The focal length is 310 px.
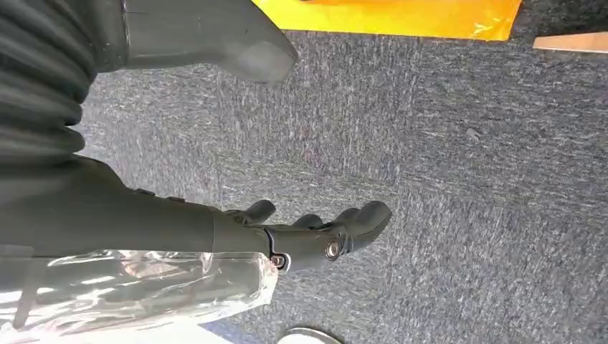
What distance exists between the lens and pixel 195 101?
851mm

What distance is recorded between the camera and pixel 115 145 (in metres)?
1.078

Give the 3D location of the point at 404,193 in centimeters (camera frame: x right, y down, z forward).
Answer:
(22.2, 4.4, 68.7)

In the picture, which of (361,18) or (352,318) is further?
(352,318)

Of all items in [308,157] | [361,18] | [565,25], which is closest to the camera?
[565,25]

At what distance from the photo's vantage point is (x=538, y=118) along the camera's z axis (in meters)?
0.533

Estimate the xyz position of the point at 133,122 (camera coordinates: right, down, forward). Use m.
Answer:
(-0.550, -0.165, 0.993)

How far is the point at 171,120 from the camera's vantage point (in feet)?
3.010

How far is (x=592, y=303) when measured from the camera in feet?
2.012

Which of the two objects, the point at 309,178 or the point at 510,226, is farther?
the point at 309,178

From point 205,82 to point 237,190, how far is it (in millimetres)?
308

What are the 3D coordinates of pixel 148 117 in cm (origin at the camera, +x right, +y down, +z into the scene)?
(-48.1, -17.6, 95.3)

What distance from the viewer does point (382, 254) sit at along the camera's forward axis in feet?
2.529

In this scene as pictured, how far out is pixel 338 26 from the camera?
0.619 meters

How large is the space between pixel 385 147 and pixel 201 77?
0.508 meters

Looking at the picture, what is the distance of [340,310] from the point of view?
2.967 ft

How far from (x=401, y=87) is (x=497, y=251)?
0.400 metres

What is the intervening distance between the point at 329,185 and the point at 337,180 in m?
0.025

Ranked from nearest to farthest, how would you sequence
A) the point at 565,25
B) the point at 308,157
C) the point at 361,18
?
1. the point at 565,25
2. the point at 361,18
3. the point at 308,157

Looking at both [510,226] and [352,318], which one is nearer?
[510,226]

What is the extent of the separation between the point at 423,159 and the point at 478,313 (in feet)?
1.315

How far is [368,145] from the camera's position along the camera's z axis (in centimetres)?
68.3

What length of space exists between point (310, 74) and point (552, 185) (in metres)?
0.516
